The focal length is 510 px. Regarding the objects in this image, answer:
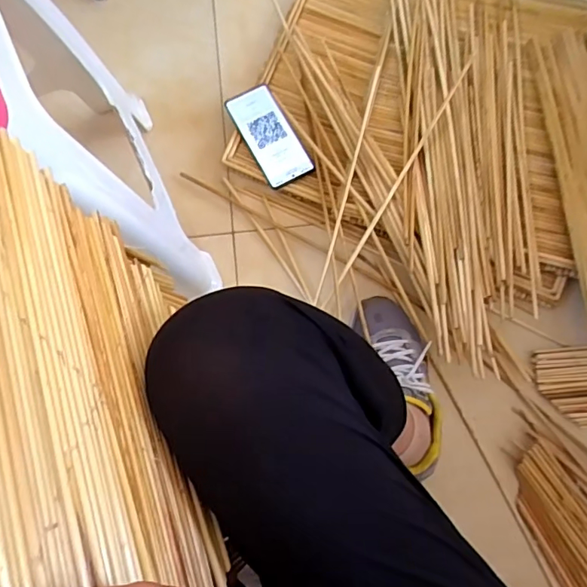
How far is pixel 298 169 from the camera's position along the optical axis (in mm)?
729

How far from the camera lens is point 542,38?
28.74 inches

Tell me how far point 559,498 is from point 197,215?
2.072 ft

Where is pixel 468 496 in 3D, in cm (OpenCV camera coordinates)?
(24.2, 28.1, 70.2)

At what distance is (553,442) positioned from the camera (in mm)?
679

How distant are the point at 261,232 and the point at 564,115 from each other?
0.447m

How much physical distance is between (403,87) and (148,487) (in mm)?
643

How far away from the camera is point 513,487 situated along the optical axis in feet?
2.238

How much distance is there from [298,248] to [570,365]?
0.408 m

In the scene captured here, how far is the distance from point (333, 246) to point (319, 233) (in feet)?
0.186

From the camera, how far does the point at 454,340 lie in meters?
0.644

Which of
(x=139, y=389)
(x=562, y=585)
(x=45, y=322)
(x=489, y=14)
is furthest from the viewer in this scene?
(x=489, y=14)

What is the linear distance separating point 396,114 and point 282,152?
0.562 ft

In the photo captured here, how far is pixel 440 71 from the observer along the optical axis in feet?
2.378

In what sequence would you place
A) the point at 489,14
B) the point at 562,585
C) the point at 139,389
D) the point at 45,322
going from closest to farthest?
the point at 45,322 < the point at 139,389 < the point at 562,585 < the point at 489,14

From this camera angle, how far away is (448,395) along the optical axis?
704mm

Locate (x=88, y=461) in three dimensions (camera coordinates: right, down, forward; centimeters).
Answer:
(-10.0, 8.2, 24.5)

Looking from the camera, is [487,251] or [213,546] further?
[487,251]

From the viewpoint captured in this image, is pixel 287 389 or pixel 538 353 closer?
pixel 287 389

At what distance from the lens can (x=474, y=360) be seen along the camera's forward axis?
0.636 m

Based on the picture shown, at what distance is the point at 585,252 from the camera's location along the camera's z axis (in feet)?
2.174

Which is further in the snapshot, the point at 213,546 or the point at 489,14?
the point at 489,14

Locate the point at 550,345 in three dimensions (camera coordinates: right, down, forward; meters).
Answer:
(0.353, 0.071, 0.698)
